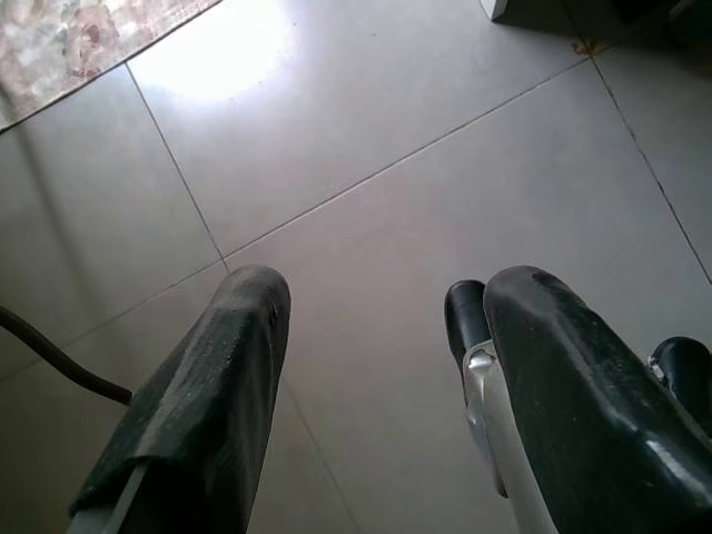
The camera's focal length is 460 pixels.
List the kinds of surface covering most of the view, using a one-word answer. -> Tiles
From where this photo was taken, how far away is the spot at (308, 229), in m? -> Looks like 0.669 m.
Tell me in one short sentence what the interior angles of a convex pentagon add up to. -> The interior angles of a convex pentagon add up to 540 degrees.
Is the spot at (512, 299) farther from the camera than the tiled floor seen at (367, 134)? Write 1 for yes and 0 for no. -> 0
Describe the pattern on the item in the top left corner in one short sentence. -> It has a mottled, blotchy pattern in pinkish, cream and grey tones.
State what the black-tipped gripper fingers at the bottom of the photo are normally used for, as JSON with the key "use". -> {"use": "grasping and holding objects"}
